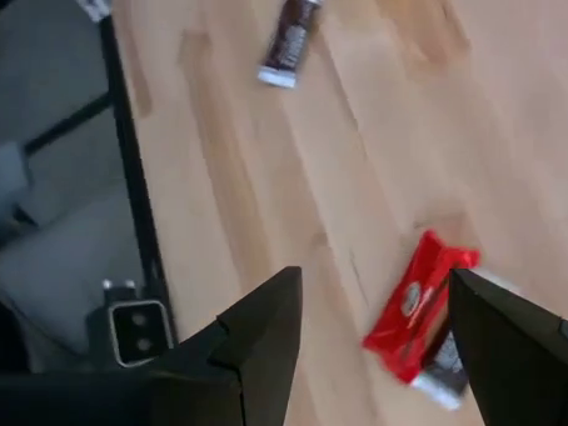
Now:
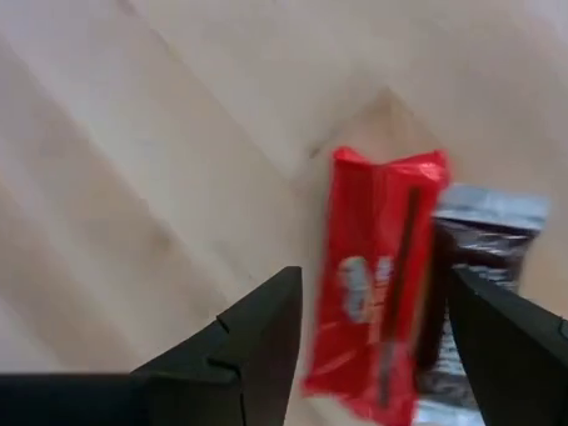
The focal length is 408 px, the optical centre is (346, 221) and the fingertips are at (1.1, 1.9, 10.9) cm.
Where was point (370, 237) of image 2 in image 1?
[428, 277]
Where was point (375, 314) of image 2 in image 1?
[415, 314]
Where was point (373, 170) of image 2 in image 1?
[441, 248]
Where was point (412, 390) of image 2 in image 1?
[418, 362]
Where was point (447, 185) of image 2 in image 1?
[474, 266]
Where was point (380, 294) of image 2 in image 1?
[422, 305]
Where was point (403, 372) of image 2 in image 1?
[417, 350]
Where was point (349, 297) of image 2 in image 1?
[407, 302]
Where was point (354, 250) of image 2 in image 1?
[417, 280]
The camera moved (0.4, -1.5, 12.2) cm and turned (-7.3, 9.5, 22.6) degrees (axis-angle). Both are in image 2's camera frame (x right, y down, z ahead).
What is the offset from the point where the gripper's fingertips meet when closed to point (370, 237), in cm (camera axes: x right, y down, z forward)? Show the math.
Match in image 1: (428, 277)
Lens distortion: small
With the camera's turn undone = (428, 277) rotated by (7.3, -9.5, -22.6) degrees = (365, 203)
Parallax in y = 203 − 237 = -34 px
Pixels from centre = 203 − 221 = -18 px
Depth = (focal length × move down − pixels from centre × move ahead) ÷ parallax = (408 × (-1.5) − (-18) × 12.2) ÷ (-34) = (-612 − (-219.6)) ÷ (-34) = -392.4 ÷ (-34) = 11.5 cm
Right of the camera = (x − centre x) × depth ÷ focal length = (370 − 346) × 11.5 ÷ 408 = 0.7 cm
Down from the camera = (y − centre y) × depth ÷ focal length = (237 − 221) × 11.5 ÷ 408 = 0.5 cm
From the fingertips = (right, down, depth) − fingertips = (0.7, 0.5, 11.5) − (1.1, 1.9, 10.9) = (-0.4, -1.4, 0.6) cm
Would the fingertips close on that exact spot? maybe
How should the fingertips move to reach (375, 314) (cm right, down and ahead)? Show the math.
Match in image 1: (415, 314)
Lens distortion: small
With the camera's turn undone = (415, 314) rotated by (7.3, -9.5, -22.6) degrees = (367, 241)
Parallax in y = 241 − 314 = -73 px
Pixels from centre = 241 − 221 = 20 px
Depth = (focal length × move down − pixels from centre × move ahead) ÷ parallax = (408 × (-1.5) − 20 × 12.2) ÷ (-73) = (-612 − 244) ÷ (-73) = -856 ÷ (-73) = 11.7 cm
Right of the camera = (x − centre x) × depth ÷ focal length = (375 − 346) × 11.7 ÷ 408 = 0.8 cm
Down from the camera = (y − centre y) × depth ÷ focal length = (314 − 221) × 11.7 ÷ 408 = 2.7 cm
From the fingertips = (right, down, depth) − fingertips = (0.8, 2.7, 11.7) − (1.1, 1.9, 10.9) = (-0.3, 0.8, 0.8) cm
Would the fingertips close on that exact spot? maybe
